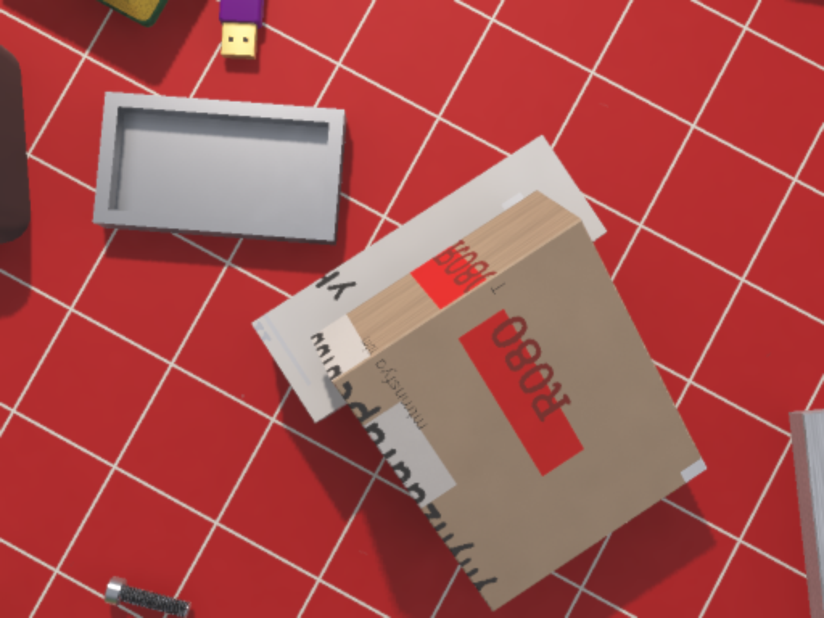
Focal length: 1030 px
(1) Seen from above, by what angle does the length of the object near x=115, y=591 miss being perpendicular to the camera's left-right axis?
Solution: 76 degrees.
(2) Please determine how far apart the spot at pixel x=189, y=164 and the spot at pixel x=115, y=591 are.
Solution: 150 mm.
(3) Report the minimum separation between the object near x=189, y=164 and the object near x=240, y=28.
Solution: 18 mm.
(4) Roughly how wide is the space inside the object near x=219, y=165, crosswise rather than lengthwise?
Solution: 37 mm.
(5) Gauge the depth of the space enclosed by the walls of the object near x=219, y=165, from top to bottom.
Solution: 8 mm.
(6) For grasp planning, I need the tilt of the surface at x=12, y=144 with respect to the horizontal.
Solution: 90 degrees.
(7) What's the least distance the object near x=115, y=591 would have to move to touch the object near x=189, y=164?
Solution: 122 mm.
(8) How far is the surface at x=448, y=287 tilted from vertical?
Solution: 29 degrees.
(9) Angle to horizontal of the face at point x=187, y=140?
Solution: 0 degrees.
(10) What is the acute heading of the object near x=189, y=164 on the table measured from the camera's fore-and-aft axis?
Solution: 86 degrees.
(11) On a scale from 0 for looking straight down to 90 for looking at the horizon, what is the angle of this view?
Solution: 4 degrees.
